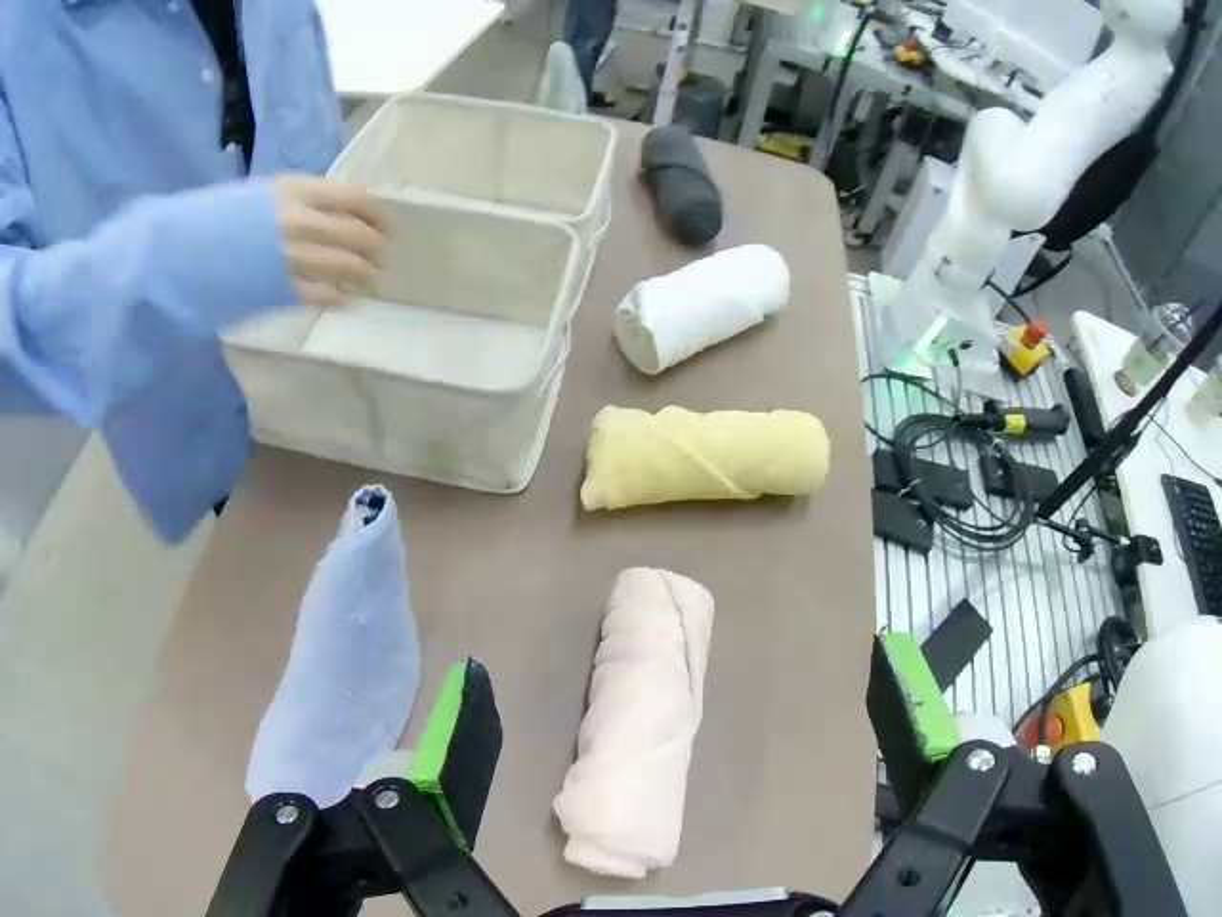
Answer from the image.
> Measure how far the pink roll at pixel 642,715 and the lavender cone at pixel 342,660 are from each other. I need it in inches. Roughly is fine. Answer in a sentence.
From the pink roll at pixel 642,715 to the lavender cone at pixel 342,660 it is 8 inches.
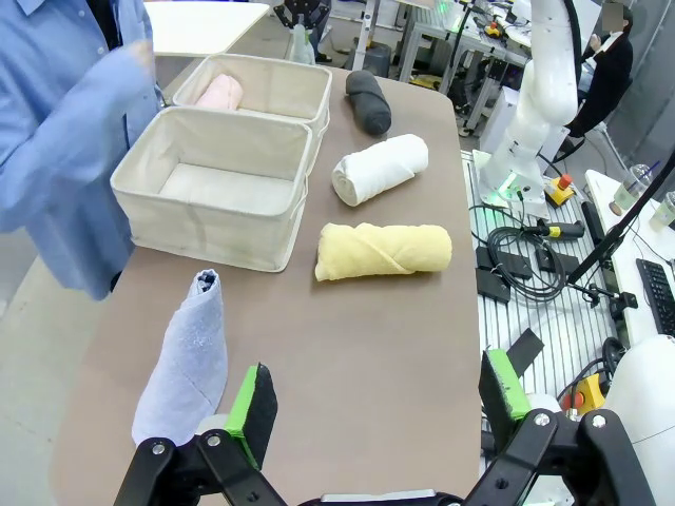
> Measure how far the lavender-blue cone at pixel 191,364 and the white roll at pixel 380,170 are from each other. I need it in inches. Roughly is fine. Answer in a sentence.
From the lavender-blue cone at pixel 191,364 to the white roll at pixel 380,170 it is 19 inches.
